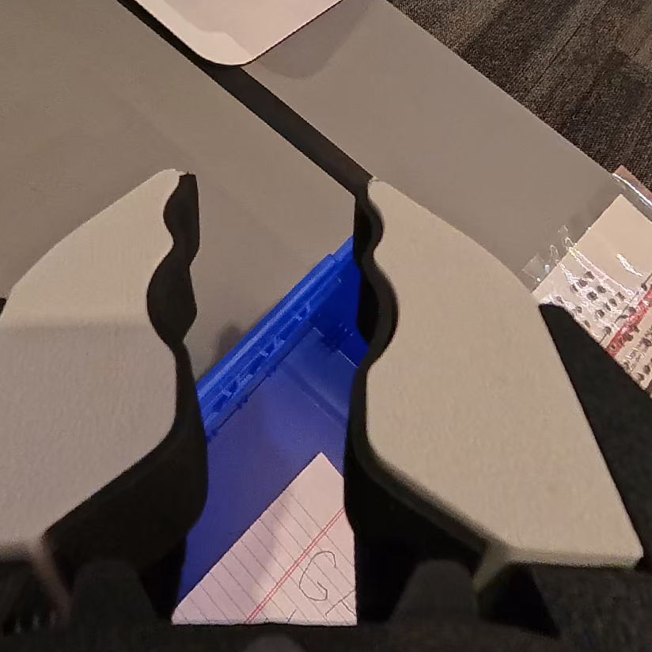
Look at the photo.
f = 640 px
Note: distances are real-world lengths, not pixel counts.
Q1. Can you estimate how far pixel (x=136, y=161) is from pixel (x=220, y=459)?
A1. About 18.0 centimetres apart.

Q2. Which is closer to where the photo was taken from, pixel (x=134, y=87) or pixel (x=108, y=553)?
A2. Looks like pixel (x=108, y=553).

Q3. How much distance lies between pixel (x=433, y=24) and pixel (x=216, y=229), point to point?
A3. I'd say 147.7 centimetres.

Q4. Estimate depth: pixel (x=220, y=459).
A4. Roughly 32.4 centimetres from the viewpoint.

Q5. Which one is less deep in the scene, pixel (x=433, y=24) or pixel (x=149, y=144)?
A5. Going with pixel (x=149, y=144).

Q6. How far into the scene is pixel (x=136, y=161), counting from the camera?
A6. Roughly 36.6 centimetres from the viewpoint.

